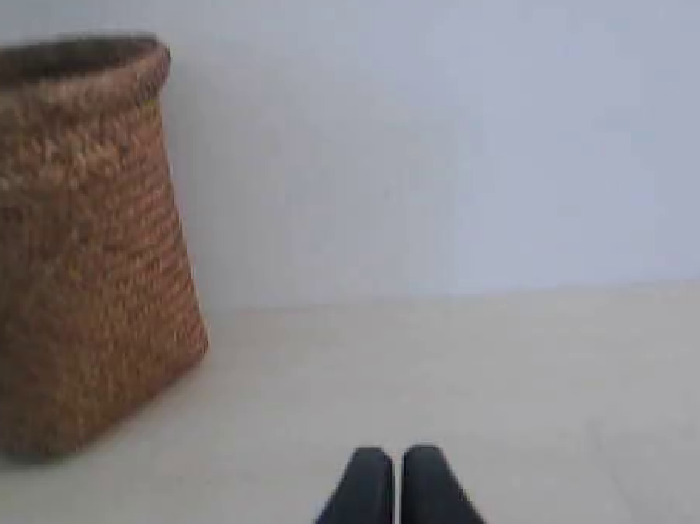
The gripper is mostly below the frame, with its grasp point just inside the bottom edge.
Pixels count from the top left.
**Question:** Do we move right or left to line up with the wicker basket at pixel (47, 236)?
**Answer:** left

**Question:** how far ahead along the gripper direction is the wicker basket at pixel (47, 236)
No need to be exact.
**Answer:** roughly 33 centimetres

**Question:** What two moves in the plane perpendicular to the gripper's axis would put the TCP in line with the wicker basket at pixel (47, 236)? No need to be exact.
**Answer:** 20 centimetres to the left, then 5 centimetres down

